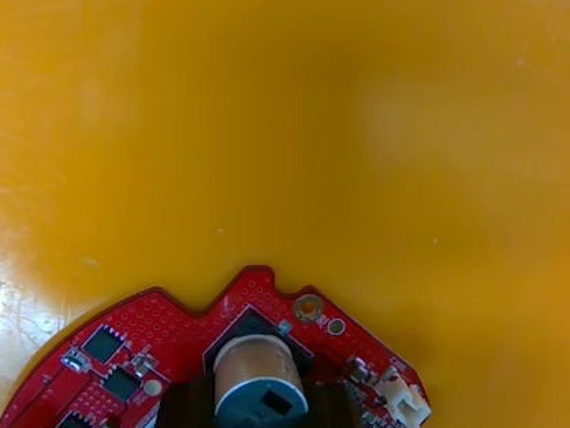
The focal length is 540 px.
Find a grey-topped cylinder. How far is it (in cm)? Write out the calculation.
Position in the image: (257, 415)
Opposite edges: (214, 399), (303, 396)
Size in the image = sqrt((303 - 214)^2 + (399 - 396)^2) = 89 px
Actual size: about 1.5 cm
Depth = focal length * actual size / size in the image = 540 * 1.5 / 89 = 9.1 cm
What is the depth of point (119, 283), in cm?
9.9
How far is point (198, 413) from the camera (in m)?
0.09
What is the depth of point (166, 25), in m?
0.08
